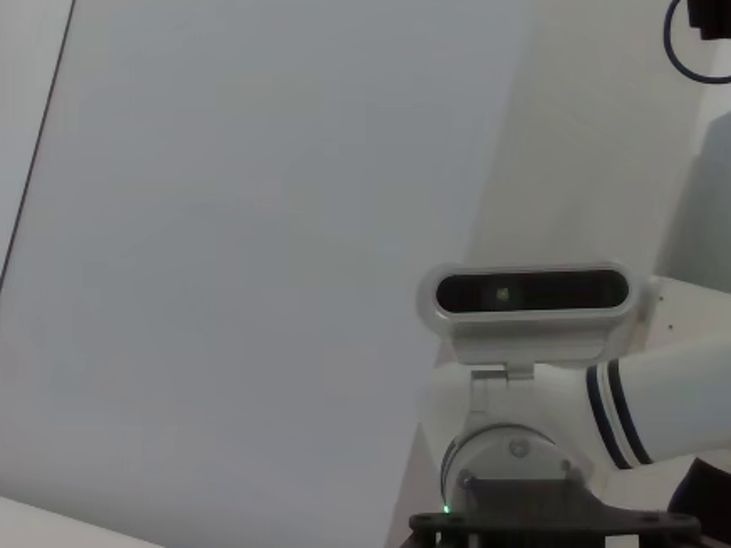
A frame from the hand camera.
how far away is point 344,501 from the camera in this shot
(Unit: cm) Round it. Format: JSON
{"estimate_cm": 92}
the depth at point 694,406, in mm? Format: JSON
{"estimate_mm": 558}
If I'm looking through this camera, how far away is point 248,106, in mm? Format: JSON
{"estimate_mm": 917}
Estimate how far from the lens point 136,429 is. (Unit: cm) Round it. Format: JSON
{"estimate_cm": 91}
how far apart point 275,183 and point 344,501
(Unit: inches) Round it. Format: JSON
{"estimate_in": 12}
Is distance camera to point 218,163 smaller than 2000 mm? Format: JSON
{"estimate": true}
